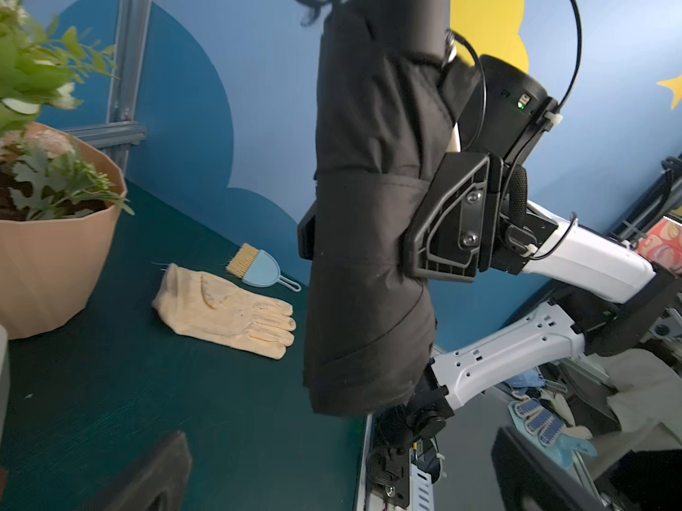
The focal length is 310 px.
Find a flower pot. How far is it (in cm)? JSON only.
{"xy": [22, 261], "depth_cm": 29.3}
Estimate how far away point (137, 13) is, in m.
0.57
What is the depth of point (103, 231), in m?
0.34
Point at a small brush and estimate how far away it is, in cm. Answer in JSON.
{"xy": [256, 266], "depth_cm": 65.9}
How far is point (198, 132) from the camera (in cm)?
65.8
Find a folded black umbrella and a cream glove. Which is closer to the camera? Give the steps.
Folded black umbrella: at (370, 194), depth ≈ 11.9 cm
Cream glove: at (229, 308), depth ≈ 53.6 cm
Compare the depths: 11.9 < 53.6
Answer: folded black umbrella
